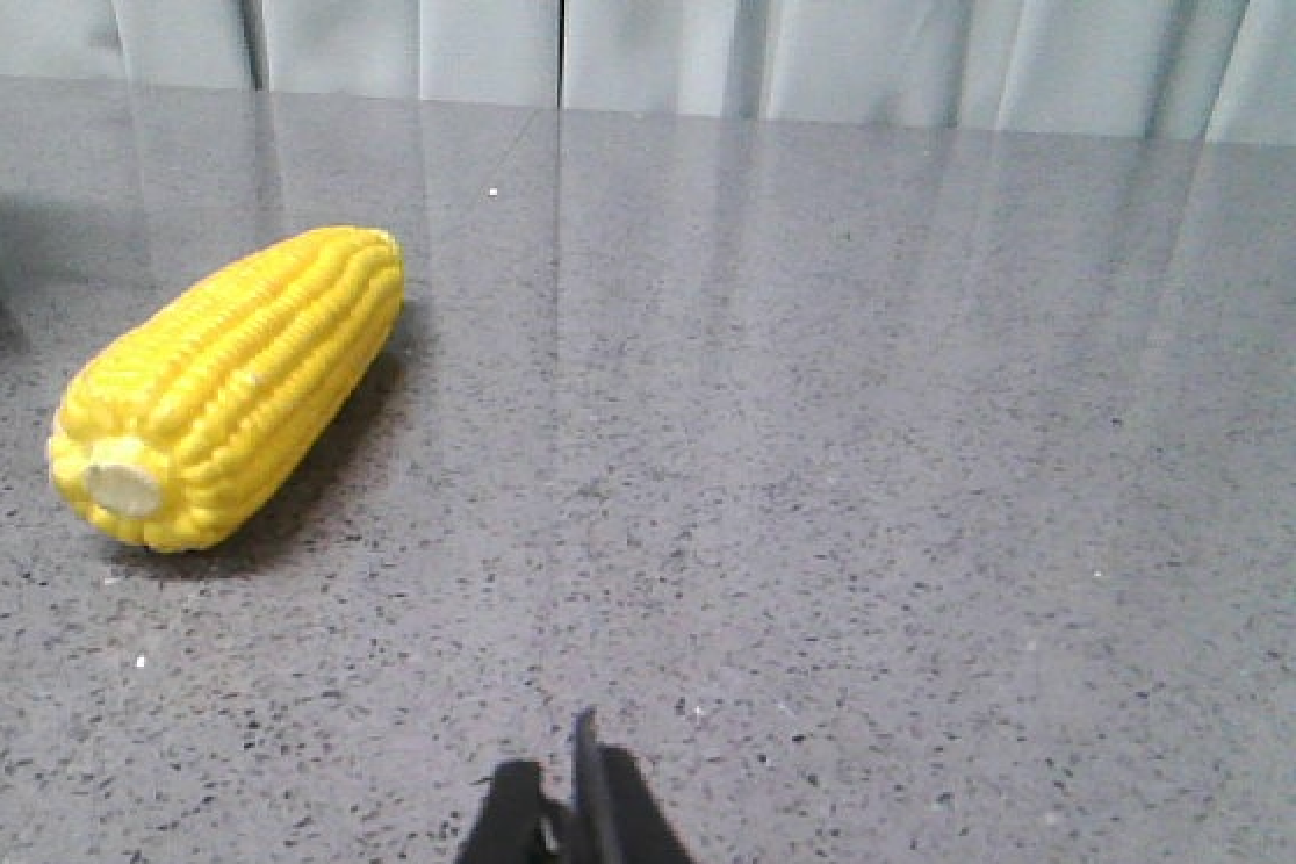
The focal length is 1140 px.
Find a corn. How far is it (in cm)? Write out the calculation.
Location: (226, 384)
Endpoints: (168, 308), (309, 449)
Apparent span = sqrt((309 - 168)^2 + (449 - 308)^2) = 199 px
Physical span ≈ 4.8 cm
Distance from the camera = focal length * physical span / apparent span = 1140 * 4.8 / 199 = 27.5 cm
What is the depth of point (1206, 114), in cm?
68.2
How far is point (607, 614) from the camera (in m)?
0.258
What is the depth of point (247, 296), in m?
0.294
